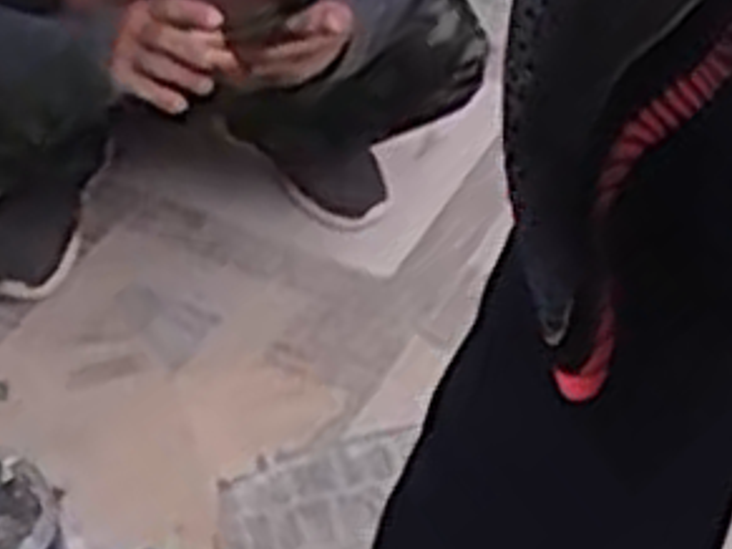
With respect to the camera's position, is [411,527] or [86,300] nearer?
[411,527]

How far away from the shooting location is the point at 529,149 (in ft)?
1.335

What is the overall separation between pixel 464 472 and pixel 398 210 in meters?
1.426

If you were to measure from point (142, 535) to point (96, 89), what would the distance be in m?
0.440

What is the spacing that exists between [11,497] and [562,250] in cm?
105.4

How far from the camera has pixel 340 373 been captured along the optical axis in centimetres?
176.5

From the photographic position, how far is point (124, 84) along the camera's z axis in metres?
1.403

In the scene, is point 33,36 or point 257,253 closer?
point 33,36

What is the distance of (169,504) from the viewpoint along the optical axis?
1.641m

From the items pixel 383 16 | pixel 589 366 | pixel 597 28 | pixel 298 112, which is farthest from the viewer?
pixel 298 112

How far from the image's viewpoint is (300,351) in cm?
178.6

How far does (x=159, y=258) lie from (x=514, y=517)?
140.0cm

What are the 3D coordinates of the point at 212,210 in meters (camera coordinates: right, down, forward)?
(-0.180, -0.075, 1.941)

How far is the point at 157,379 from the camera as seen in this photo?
176.6 cm

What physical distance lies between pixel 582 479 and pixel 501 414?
31 mm

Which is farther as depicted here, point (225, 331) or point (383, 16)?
point (225, 331)

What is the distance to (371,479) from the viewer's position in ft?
5.518

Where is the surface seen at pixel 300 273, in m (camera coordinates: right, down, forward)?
(-0.074, -0.002, 1.875)

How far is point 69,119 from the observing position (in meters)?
1.669

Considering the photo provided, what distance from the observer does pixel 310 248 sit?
1.905 meters

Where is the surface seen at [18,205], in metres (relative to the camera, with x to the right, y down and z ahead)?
(-0.397, -0.079, 1.893)

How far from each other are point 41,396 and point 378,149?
49.5 cm

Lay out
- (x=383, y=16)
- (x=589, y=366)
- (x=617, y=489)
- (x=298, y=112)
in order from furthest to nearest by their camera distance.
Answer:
(x=298, y=112)
(x=383, y=16)
(x=617, y=489)
(x=589, y=366)
